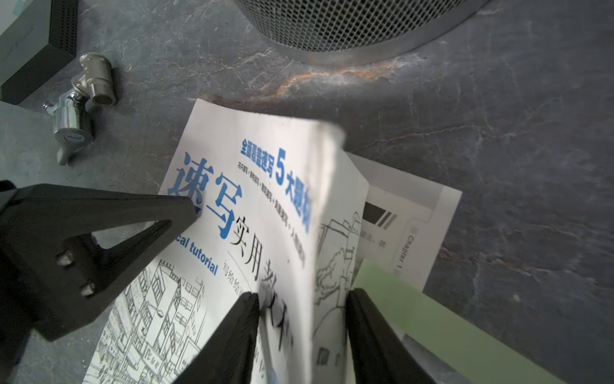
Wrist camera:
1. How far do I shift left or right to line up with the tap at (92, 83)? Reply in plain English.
Measured left/right from the fingertips, the tap at (92, 83) sits 22 cm left.
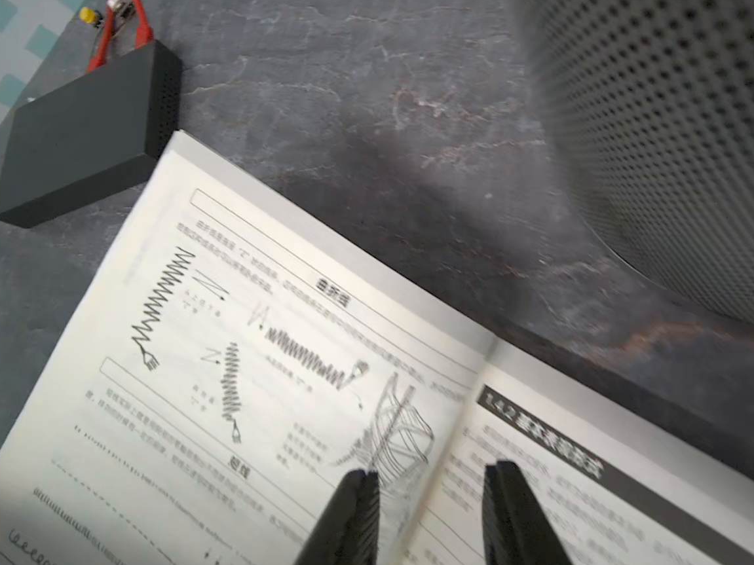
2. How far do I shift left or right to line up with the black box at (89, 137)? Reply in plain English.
Measured left/right from the fingertips, the black box at (89, 137) sits 26 cm left.
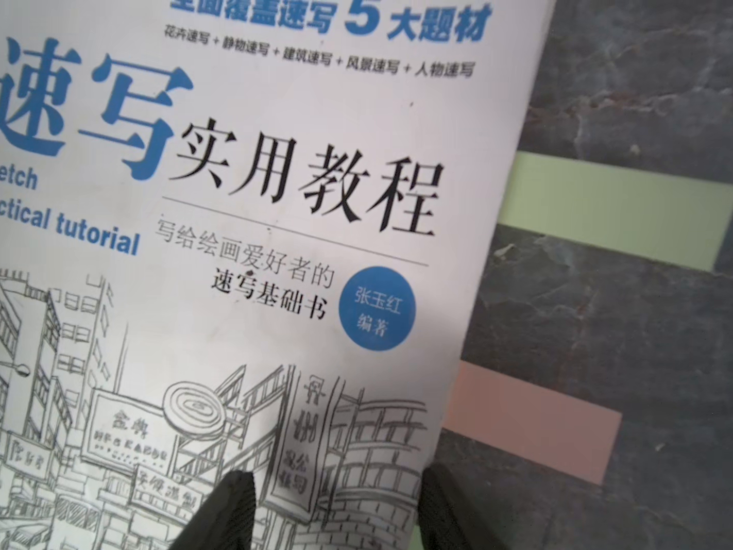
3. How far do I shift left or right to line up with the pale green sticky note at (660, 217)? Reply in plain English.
Measured left/right from the fingertips, the pale green sticky note at (660, 217) sits 10 cm right.
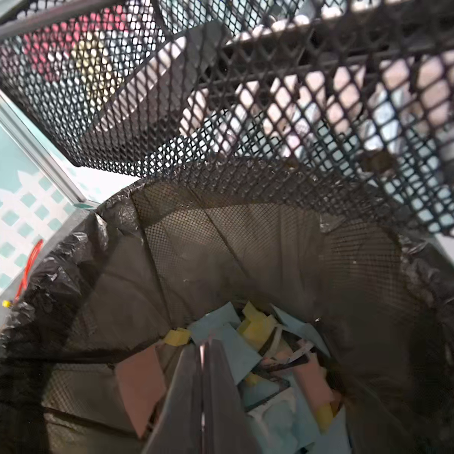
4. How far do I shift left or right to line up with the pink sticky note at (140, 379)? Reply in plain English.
Measured left/right from the fingertips, the pink sticky note at (140, 379) sits 7 cm left.
